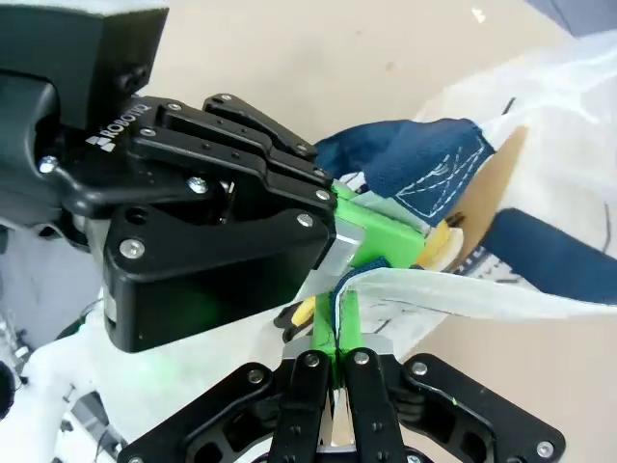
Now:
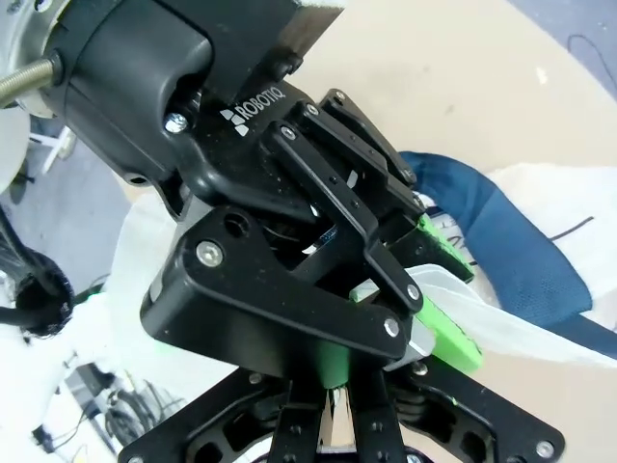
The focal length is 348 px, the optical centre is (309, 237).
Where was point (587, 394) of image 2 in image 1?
[593, 330]
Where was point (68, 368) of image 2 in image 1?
[69, 403]
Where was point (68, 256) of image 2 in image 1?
[60, 295]
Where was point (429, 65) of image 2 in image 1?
[360, 26]
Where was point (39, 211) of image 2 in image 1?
[23, 258]
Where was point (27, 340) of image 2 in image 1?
[24, 381]
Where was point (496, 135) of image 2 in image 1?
[441, 82]
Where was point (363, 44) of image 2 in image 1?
[291, 21]
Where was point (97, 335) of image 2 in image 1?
[92, 364]
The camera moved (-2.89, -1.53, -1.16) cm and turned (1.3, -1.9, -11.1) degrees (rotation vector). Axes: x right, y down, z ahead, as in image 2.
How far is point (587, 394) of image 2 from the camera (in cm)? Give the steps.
Same point in image 1: (593, 330)
Lens distortion: too large to triangulate
Depth by eye: about 31.7 cm
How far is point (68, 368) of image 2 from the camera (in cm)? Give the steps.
Same point in image 1: (69, 403)
Lens distortion: too large to triangulate
Depth by eye: about 46.2 cm
